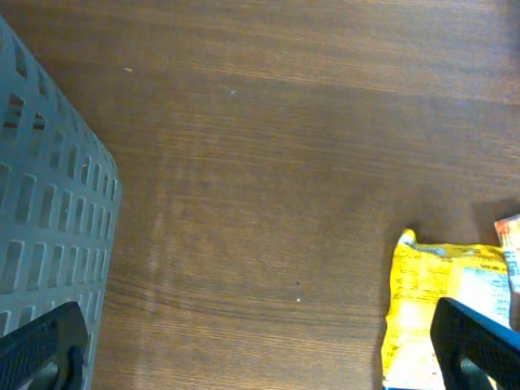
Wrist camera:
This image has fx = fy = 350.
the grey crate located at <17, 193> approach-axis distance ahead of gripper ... 10.4 centimetres.
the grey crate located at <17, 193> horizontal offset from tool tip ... 13.5 centimetres to the left.
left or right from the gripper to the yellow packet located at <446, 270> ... Right.
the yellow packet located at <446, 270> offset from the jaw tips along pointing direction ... 20.7 centimetres.
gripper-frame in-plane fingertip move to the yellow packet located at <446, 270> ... 18.4 centimetres to the right and 14.5 centimetres down.
